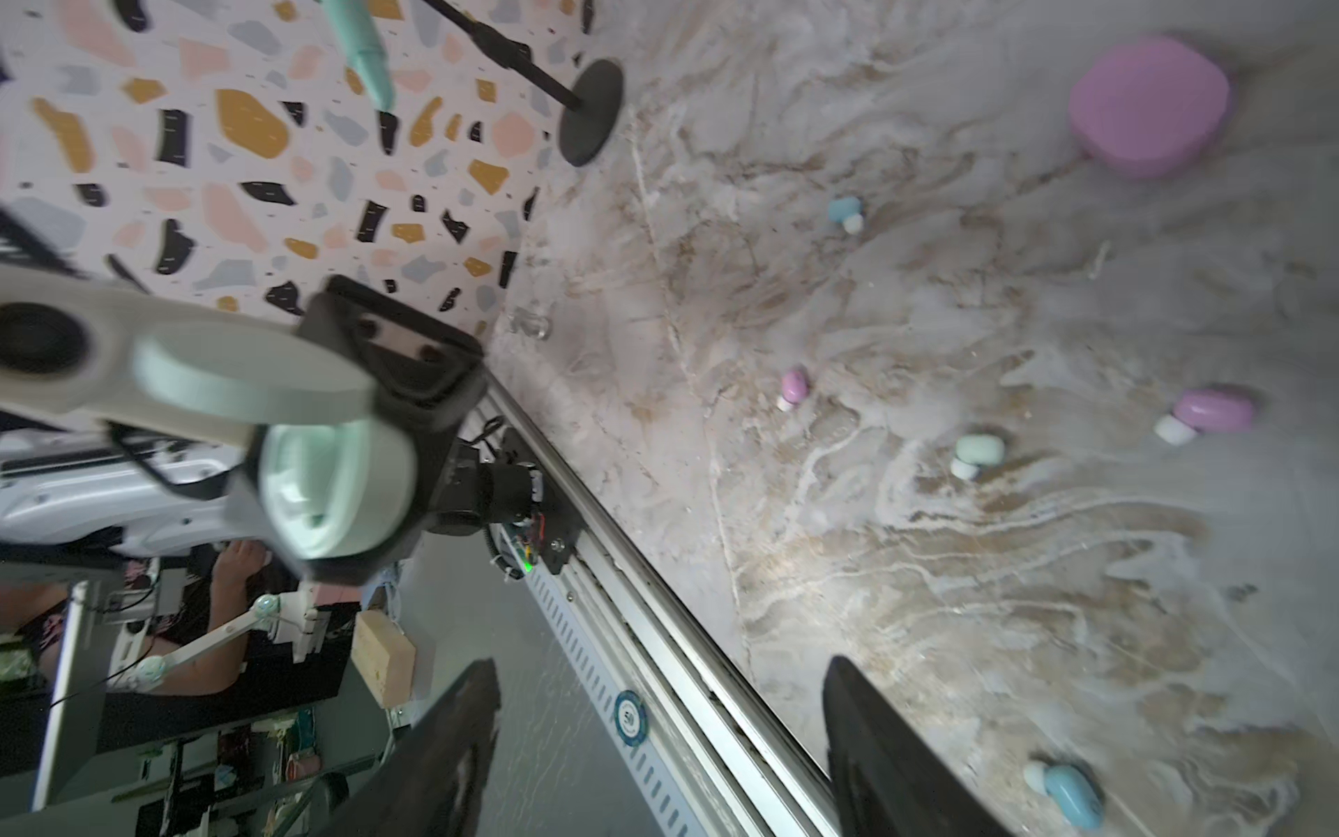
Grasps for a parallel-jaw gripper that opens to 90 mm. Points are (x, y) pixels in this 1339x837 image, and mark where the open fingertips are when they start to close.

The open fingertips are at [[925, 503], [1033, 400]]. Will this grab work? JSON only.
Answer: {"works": true}

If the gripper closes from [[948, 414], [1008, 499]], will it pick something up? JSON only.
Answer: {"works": true}

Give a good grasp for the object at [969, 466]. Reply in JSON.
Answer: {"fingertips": [[951, 423], [1004, 488]]}

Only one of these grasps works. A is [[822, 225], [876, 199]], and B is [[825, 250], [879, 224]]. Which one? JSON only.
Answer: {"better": "A", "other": "slips"}

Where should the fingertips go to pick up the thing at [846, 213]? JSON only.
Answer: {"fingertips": [[829, 242], [877, 191]]}

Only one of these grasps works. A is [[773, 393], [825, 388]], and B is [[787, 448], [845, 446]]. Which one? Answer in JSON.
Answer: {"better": "A", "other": "misses"}

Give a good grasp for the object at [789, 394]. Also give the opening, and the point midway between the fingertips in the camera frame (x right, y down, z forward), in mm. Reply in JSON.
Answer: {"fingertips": [[776, 391], [822, 390]], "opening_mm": 35, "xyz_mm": [98, -16, 332]}

